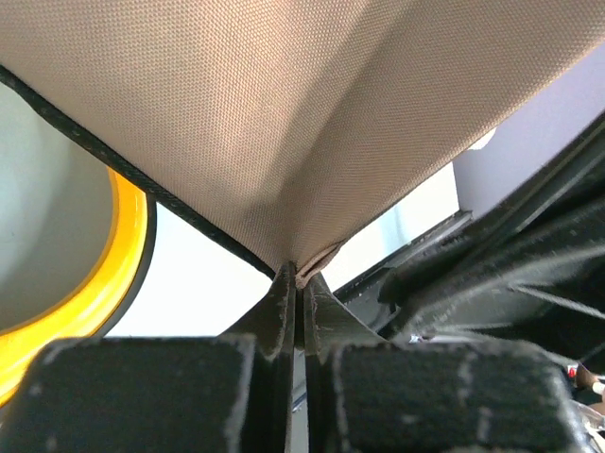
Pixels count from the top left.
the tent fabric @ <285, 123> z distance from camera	13.6 cm
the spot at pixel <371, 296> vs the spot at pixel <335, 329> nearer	the spot at pixel <335, 329>
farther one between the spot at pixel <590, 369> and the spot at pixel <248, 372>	the spot at pixel <590, 369>
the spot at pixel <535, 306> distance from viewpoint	13.5 cm
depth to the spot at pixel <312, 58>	12.5 cm
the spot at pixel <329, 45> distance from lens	12.2 cm
